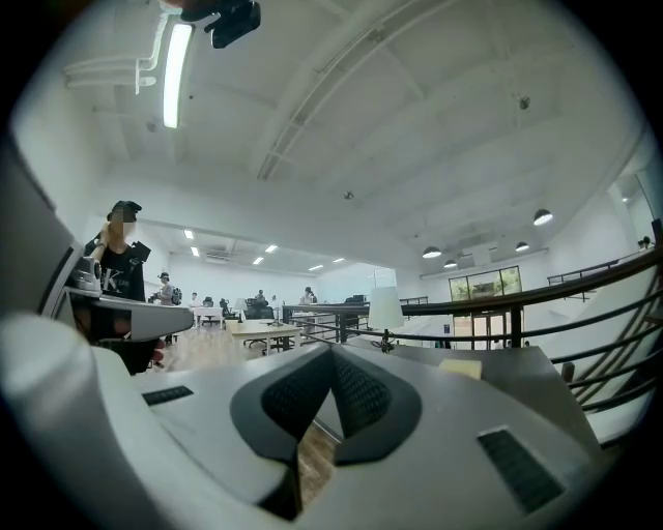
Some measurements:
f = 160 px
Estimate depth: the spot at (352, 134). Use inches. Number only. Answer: 82.7
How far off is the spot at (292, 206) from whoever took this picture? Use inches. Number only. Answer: 123.1
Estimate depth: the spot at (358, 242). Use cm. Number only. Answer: 423.3
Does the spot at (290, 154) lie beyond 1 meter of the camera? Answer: Yes
